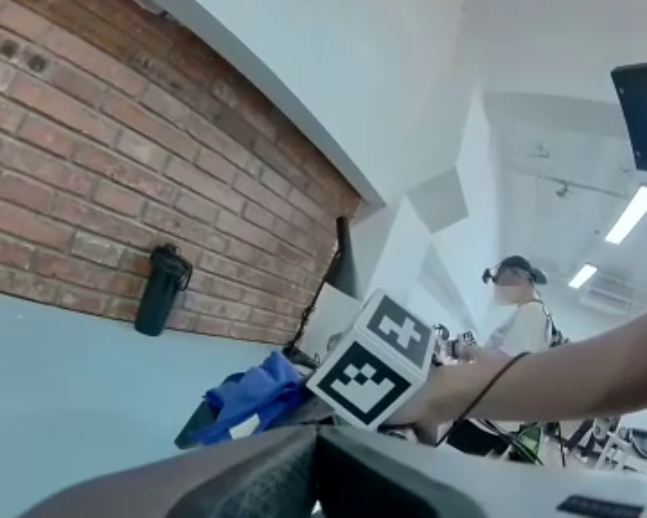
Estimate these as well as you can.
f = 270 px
Behind the spot at pixel (398, 394), at a greater camera distance, sits the spot at pixel (247, 306), by 659 mm.
Behind the spot at pixel (203, 49), at a greater camera distance, sits the spot at pixel (363, 274), by 504 mm.
Behind the spot at pixel (169, 58), at a greater camera distance, sits the spot at pixel (360, 44), by 237 mm.
The estimated depth of the spot at pixel (108, 96) from the camera is 426 mm.
As the crow flies, the spot at pixel (360, 44) to the spot at pixel (398, 394) is 943 mm.
The segment joining the spot at pixel (363, 274) and the spot at pixel (169, 58) has a length of 900 mm.
